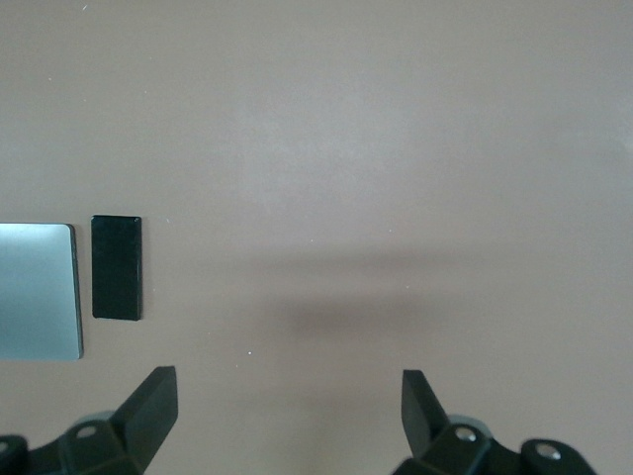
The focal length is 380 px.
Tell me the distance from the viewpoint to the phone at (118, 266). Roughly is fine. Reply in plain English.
The z-distance from the camera to the phone at (118, 266) is 0.56 meters.
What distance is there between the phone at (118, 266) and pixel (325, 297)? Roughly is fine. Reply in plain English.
The direct distance between the phone at (118, 266) and pixel (325, 297) works out to 0.31 meters.
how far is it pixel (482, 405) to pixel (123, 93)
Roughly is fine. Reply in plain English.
Going straight from pixel (482, 405) to pixel (123, 93) covers 0.70 meters.
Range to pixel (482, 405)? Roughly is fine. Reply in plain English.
Pixel (482, 405) is at a depth of 0.58 meters.
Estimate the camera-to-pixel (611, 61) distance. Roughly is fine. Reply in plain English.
The range from the camera to pixel (611, 61) is 0.52 meters.
